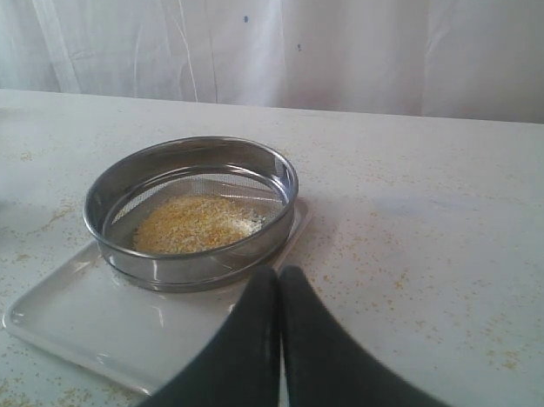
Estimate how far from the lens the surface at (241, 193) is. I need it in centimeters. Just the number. 50.1
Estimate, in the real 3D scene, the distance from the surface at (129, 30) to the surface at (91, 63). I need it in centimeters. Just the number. 14.0
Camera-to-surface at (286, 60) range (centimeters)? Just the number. 74.7
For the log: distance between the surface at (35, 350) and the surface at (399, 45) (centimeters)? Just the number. 62.0
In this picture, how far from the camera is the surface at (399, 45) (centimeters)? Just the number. 66.7
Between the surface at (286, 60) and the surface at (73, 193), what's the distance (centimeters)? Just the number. 42.1
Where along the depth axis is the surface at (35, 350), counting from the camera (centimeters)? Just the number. 33.3
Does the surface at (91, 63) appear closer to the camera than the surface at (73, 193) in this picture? Nope.
